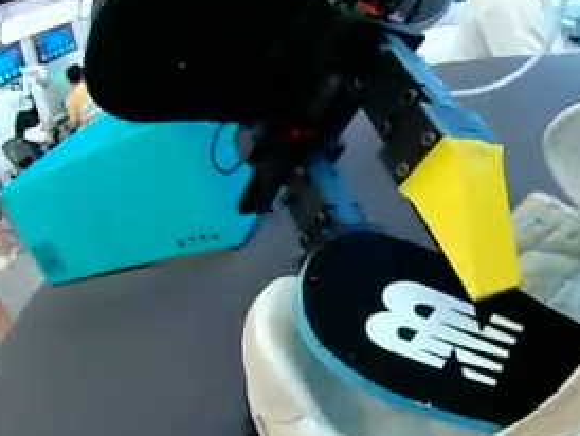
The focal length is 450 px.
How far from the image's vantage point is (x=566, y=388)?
8.7cm

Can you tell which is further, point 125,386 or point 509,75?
point 509,75

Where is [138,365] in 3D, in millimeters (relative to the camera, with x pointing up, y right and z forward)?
(-109, -127, 332)

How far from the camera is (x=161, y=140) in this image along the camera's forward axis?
389mm

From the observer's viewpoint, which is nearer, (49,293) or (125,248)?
(125,248)

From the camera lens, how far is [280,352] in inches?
5.07

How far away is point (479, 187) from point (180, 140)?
1.052ft

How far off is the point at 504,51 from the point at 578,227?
0.996 m

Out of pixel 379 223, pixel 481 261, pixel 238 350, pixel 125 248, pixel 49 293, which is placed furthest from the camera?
pixel 49 293

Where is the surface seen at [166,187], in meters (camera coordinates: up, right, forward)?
(0.031, -0.119, 0.416)

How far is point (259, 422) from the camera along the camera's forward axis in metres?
0.135

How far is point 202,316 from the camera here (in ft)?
1.173

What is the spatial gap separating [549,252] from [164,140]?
33.1 centimetres

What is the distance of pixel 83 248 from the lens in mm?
481

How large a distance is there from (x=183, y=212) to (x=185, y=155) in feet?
0.197

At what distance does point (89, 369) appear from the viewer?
35.1 cm

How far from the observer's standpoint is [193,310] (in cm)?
37.0

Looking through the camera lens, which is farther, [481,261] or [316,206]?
[316,206]

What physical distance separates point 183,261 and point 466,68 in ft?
2.203

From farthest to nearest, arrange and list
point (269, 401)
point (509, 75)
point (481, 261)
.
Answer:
point (509, 75) > point (269, 401) > point (481, 261)

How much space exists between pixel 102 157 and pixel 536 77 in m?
0.682

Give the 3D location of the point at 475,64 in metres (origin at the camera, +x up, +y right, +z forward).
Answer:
(0.330, 0.359, 0.834)

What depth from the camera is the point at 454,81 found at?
0.744 metres
